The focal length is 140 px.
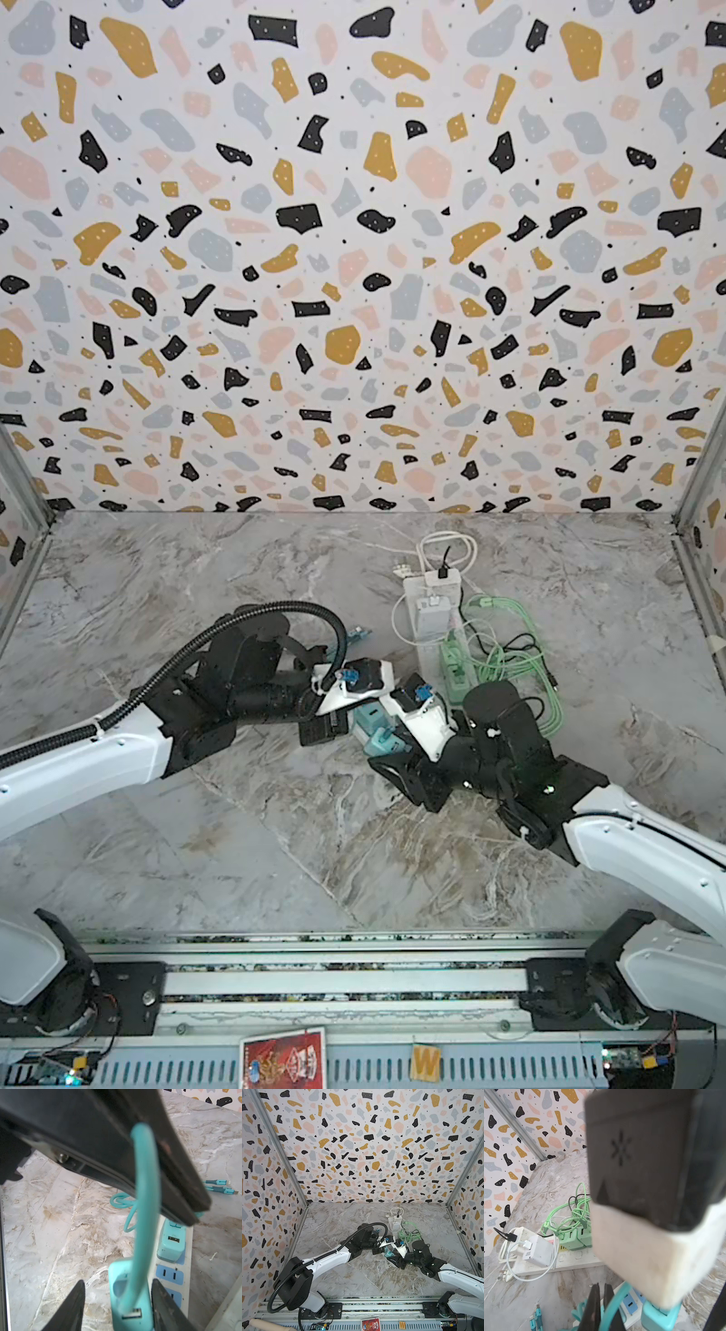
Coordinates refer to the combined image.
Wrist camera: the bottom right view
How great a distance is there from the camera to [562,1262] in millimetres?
289

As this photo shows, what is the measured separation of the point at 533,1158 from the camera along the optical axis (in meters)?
0.673

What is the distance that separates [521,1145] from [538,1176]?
16.3 centimetres

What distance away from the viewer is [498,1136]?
1.753 feet

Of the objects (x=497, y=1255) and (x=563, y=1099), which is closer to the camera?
(x=497, y=1255)

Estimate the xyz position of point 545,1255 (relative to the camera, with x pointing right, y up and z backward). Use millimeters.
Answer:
(-128, -93, -288)

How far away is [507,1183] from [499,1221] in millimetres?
144

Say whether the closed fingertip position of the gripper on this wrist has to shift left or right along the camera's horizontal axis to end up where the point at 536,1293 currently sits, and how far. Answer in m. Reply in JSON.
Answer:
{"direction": "left", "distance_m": 0.159}

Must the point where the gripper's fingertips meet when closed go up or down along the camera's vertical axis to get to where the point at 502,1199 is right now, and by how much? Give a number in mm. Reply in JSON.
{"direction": "up", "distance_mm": 90}

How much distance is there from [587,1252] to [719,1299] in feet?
0.738

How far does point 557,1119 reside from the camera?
574 millimetres

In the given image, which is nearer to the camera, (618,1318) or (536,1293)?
(618,1318)

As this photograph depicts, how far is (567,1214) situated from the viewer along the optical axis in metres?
0.406

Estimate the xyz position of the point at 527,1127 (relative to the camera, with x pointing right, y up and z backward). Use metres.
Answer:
(-0.341, 0.339, -0.604)

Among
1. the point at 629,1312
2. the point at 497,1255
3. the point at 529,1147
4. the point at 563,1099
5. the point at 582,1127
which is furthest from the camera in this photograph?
the point at 529,1147

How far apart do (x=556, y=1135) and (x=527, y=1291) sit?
586 millimetres

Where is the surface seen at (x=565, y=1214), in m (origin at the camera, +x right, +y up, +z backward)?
(-0.121, -0.016, -0.409)

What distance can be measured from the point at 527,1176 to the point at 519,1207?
6.86 inches

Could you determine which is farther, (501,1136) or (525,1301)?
(501,1136)

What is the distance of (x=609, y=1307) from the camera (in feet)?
0.226

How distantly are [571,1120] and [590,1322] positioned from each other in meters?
0.659

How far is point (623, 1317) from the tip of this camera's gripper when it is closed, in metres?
0.151

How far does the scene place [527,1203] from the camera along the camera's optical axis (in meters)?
0.513

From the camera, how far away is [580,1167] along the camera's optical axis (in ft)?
1.694

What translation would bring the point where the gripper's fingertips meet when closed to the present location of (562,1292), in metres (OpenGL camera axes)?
(-0.090, -0.113, -0.191)

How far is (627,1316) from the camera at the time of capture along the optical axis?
0.201 m

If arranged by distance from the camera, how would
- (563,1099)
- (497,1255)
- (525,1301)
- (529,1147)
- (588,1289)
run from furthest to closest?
(529,1147) → (563,1099) → (497,1255) → (525,1301) → (588,1289)
